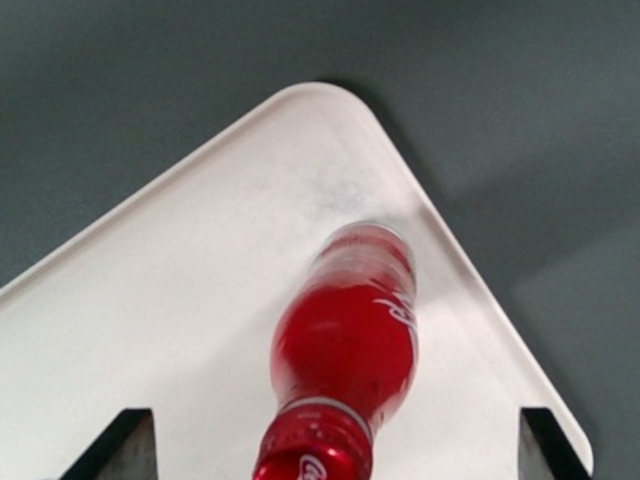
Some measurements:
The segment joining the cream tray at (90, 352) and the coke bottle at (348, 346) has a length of 20.1 centimetres.
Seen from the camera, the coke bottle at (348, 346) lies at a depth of 19.0 centimetres.
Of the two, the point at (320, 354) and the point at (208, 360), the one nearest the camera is the point at (320, 354).
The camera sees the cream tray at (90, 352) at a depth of 34.1 centimetres.
